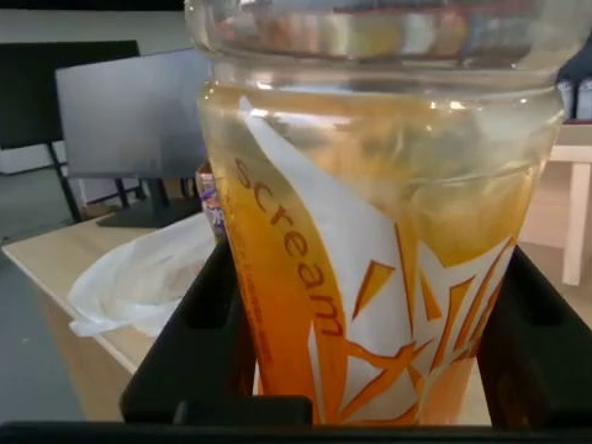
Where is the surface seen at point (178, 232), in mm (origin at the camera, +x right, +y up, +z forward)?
(-184, -17, 663)

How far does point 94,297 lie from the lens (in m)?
0.559

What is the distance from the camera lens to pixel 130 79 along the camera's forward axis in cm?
101.0

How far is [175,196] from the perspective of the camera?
3.854ft

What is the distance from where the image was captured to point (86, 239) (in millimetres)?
994

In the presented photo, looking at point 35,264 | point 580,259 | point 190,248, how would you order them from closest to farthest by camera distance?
point 580,259 → point 190,248 → point 35,264

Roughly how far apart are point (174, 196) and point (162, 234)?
55.0 cm

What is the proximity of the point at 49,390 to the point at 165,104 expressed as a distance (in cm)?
138.4

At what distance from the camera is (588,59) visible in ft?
5.601

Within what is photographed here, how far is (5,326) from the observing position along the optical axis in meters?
2.301

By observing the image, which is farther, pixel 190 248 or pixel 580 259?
pixel 190 248

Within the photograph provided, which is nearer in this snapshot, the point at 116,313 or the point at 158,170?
the point at 116,313

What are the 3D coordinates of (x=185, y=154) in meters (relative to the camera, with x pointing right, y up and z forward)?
(-0.249, 0.153, 0.955)

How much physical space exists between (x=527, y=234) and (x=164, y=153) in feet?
2.598

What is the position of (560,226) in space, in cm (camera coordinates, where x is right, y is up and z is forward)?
(38.5, -0.6, 55.4)

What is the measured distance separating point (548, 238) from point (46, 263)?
0.947 metres

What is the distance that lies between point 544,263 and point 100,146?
3.425 ft

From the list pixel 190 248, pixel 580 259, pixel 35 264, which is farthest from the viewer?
pixel 35 264

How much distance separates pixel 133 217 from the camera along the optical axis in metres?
1.080

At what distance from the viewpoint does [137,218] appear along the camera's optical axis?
1.062 m

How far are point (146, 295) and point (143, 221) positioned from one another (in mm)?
456

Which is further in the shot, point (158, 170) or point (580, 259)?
point (158, 170)

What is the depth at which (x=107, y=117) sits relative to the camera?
106.3 cm
